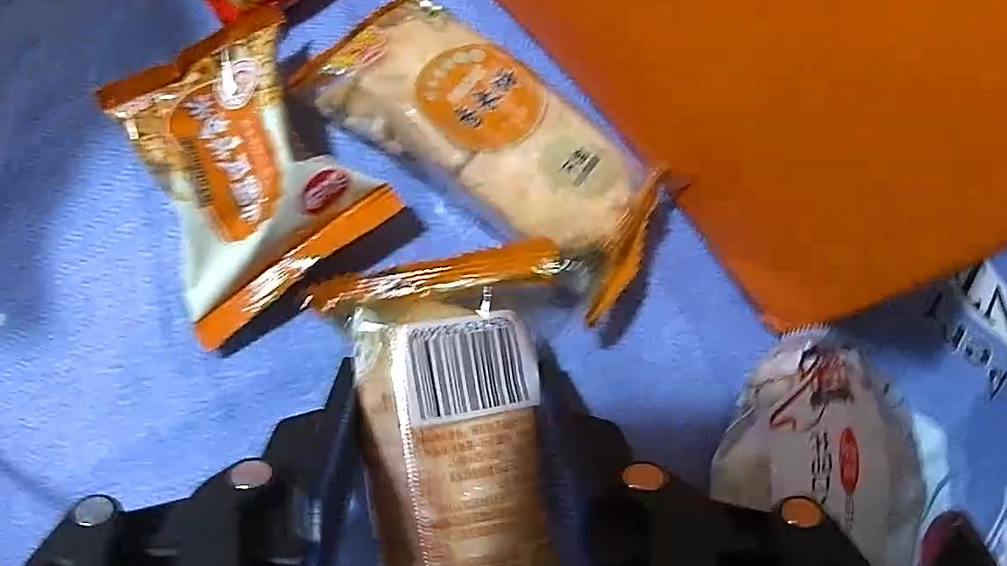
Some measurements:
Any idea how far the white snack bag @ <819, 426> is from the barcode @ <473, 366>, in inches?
3.0 in
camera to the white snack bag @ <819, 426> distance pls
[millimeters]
89 mm
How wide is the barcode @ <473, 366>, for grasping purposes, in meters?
0.027 m
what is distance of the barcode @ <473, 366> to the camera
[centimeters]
10.7 cm
